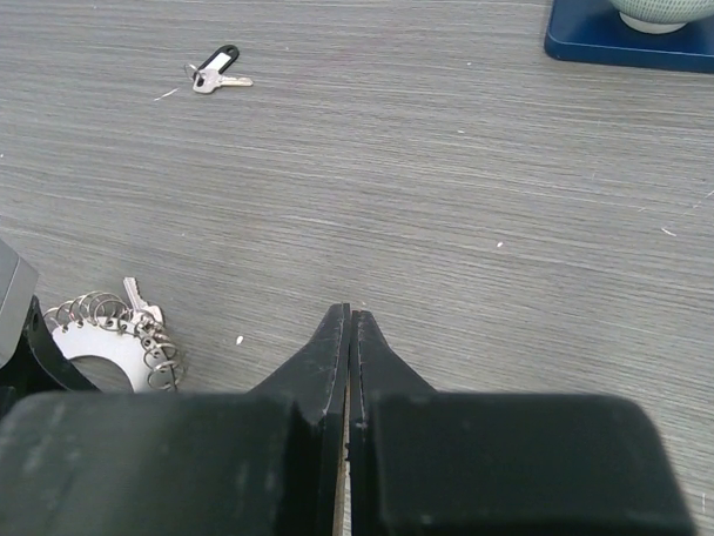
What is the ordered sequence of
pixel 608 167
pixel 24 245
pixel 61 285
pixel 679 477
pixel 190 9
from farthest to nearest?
pixel 190 9 → pixel 24 245 → pixel 61 285 → pixel 608 167 → pixel 679 477

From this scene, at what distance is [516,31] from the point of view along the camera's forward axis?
0.348 m

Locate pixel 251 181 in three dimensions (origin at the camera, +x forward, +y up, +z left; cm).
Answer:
(33.8, 6.3, 7.7)

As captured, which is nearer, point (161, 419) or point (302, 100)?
point (161, 419)

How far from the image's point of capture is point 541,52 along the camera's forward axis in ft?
1.100

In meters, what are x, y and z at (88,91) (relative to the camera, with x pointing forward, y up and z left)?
(0.417, 0.162, 0.246)

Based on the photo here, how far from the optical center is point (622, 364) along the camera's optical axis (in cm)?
24.1

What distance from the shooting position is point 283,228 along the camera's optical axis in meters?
0.317

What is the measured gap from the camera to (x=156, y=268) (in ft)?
1.063

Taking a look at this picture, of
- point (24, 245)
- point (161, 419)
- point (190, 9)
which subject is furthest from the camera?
point (190, 9)

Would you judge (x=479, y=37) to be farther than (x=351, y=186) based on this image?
Yes

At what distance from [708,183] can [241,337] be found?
11.77 inches

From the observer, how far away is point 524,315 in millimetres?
262

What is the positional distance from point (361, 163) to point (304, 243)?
0.071m

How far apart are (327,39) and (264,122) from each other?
95 mm

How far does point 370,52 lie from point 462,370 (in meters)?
0.261

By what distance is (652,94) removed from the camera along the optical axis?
30.3 centimetres

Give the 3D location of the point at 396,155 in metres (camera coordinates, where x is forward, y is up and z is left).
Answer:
(0.323, 0.079, -0.028)

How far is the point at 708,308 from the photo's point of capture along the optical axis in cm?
24.4

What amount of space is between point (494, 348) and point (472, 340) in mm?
13

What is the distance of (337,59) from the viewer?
372 millimetres

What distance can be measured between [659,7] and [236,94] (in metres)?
0.303
